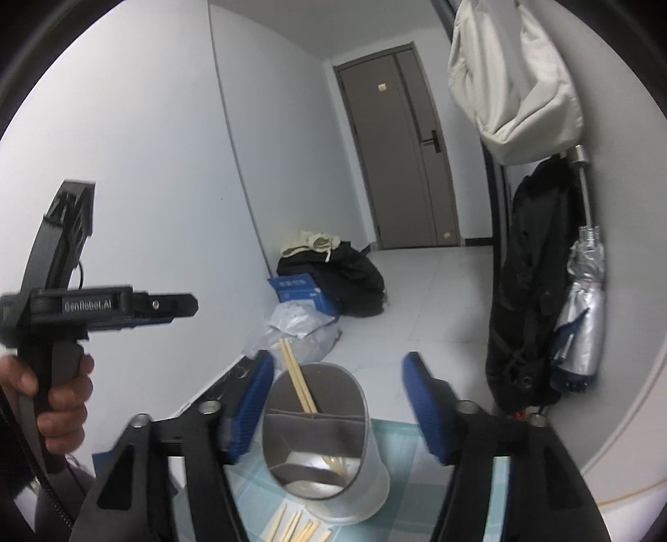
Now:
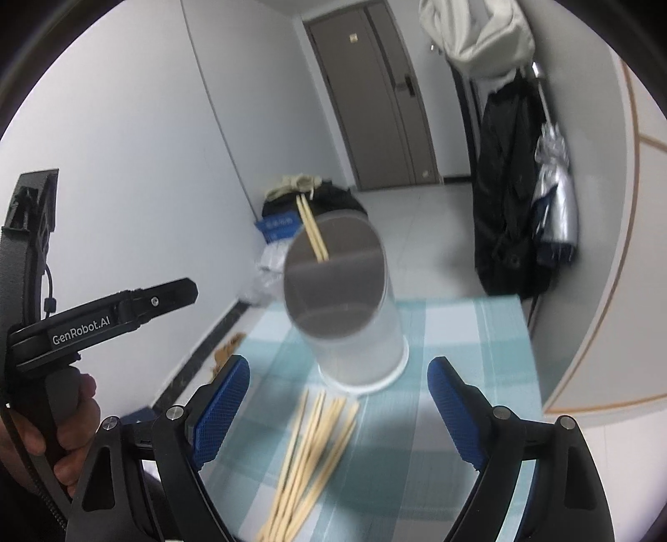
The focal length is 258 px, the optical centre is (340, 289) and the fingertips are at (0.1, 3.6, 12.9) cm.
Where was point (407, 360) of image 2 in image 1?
[387, 494]
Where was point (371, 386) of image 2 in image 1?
[346, 517]
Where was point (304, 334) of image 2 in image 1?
[279, 484]
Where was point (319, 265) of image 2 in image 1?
[303, 417]
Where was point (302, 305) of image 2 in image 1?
[284, 443]
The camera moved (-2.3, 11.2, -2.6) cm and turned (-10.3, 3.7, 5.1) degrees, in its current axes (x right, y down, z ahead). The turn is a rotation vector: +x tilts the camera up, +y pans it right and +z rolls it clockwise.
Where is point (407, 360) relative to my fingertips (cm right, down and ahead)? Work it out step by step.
In image 1: (387, 494)
Lens distortion: too large to triangulate
Depth ≈ 29.3 cm
Right of the camera ≈ 8.1 cm
Down from the camera ≈ 8.5 cm
From the fingertips = (right, down, depth) - fingertips = (8.1, 8.5, 29.3) - (0.1, 3.6, 12.9) = (8.0, 4.9, 16.4) cm
Between the fingers? no
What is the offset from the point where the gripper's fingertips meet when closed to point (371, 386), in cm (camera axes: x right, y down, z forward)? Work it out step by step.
In image 1: (346, 517)
Lens distortion: too large to triangulate
Depth ≈ 27.3 cm
Right of the camera ≈ 3.4 cm
Down from the camera ≈ 11.0 cm
From the fingertips = (right, down, depth) - fingertips = (3.4, 11.0, 27.3) - (0.1, 3.6, 12.9) = (3.3, 7.4, 14.4) cm
Between the fingers? no
